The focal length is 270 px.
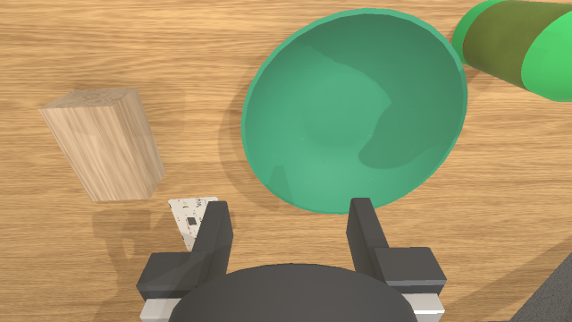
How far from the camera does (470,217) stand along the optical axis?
318 millimetres

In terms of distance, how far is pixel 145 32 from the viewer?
19.8 centimetres

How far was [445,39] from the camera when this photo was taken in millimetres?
166

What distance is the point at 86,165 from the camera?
21.3 centimetres

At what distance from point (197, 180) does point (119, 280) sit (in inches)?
8.64

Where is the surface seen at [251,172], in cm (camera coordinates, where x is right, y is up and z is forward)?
(-3.5, -1.1, 27.2)

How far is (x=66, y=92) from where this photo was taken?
0.22 meters

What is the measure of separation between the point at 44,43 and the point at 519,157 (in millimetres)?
435

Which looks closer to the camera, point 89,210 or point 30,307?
point 89,210

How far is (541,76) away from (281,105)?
0.16 meters

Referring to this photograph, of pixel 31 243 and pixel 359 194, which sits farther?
pixel 31 243

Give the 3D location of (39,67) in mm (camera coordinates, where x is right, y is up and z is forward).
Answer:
(-194, 74, 210)

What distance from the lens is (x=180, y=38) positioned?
0.20 metres

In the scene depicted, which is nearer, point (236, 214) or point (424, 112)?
point (424, 112)

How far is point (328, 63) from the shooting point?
0.686 feet

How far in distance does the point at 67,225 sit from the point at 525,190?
1.704ft

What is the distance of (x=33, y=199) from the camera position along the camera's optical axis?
283 mm
